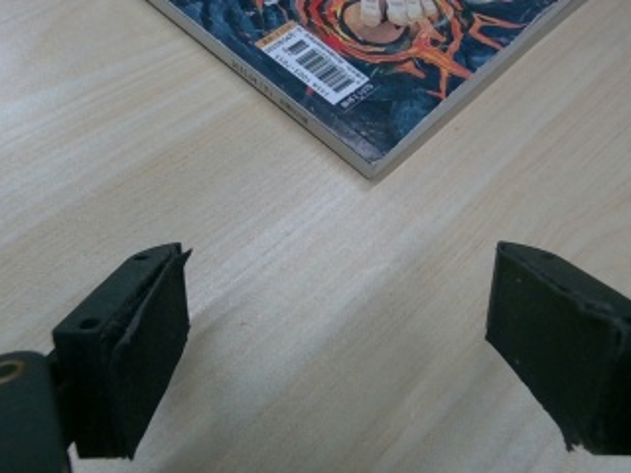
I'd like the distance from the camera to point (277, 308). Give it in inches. 4.7
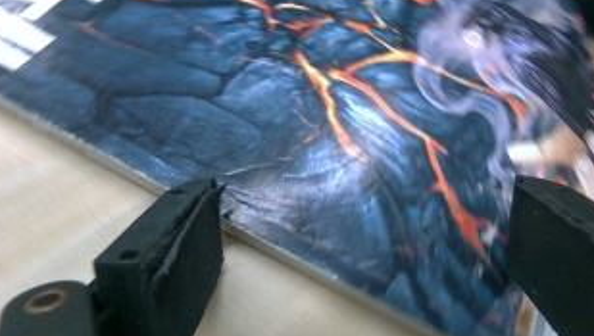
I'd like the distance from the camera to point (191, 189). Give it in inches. 3.4
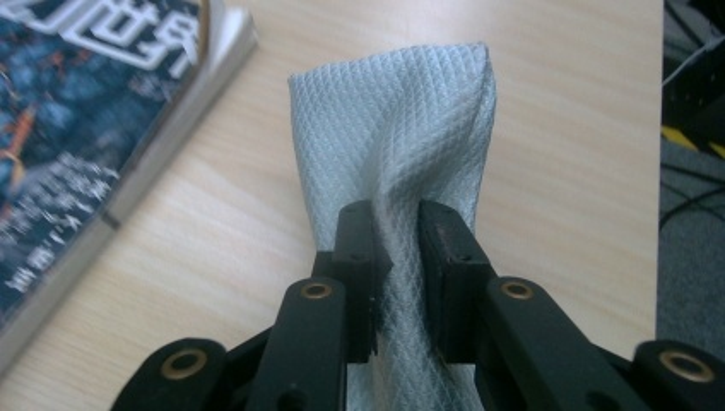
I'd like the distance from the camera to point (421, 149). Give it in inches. 3.7
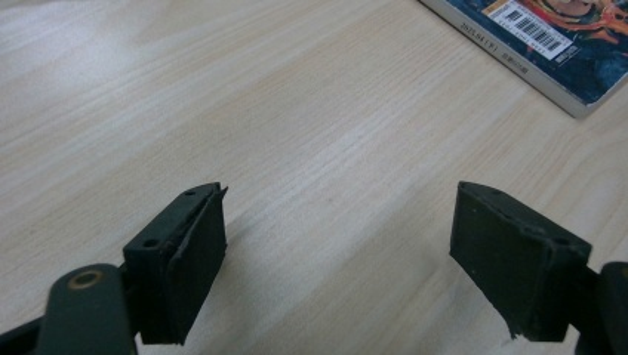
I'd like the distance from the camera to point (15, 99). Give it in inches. 5.1
